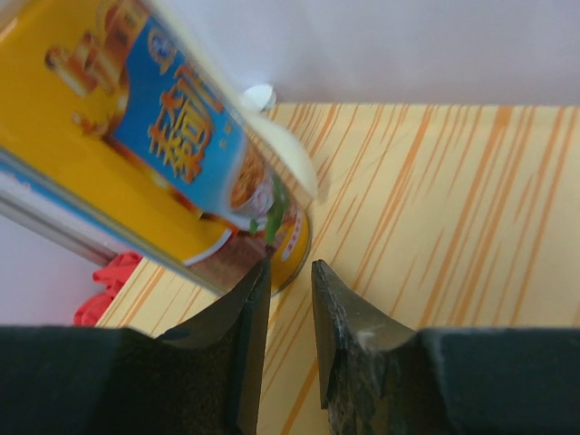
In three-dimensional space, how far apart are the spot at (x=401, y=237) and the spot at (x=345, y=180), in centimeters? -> Approx. 4.6 cm
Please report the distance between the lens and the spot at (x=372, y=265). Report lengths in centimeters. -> Approx. 15.1 cm
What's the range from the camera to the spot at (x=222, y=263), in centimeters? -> Approx. 13.7 cm
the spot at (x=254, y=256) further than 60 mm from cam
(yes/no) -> Yes
